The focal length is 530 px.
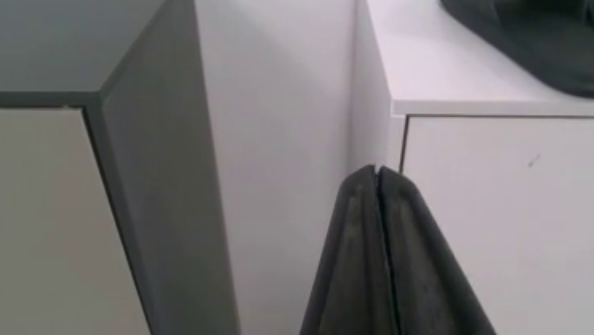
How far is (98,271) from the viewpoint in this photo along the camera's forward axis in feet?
1.268

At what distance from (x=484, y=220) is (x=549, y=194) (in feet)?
0.150

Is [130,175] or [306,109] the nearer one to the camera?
[130,175]

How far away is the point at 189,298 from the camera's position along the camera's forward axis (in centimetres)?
50.9

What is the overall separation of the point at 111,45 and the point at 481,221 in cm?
27.7

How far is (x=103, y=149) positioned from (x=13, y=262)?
0.126 metres

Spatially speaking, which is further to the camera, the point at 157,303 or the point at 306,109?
the point at 306,109

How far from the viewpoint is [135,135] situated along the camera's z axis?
1.216 feet

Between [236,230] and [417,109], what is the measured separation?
0.444 meters

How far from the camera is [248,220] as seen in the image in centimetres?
70.3

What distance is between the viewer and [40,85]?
1.050 feet

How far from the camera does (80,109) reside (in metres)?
0.313

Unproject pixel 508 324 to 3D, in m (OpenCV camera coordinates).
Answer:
(0.176, 0.131, 0.417)

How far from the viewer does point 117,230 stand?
364 millimetres

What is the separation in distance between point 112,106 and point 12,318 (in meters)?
0.210

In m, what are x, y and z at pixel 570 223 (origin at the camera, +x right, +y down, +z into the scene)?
(0.190, 0.039, 0.349)

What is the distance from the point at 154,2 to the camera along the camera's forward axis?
0.432 m

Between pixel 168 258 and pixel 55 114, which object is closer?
pixel 55 114

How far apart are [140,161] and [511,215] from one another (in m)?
0.260

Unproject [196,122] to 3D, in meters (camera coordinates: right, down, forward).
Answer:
(-0.100, -0.044, 0.542)

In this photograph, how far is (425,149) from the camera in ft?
1.061
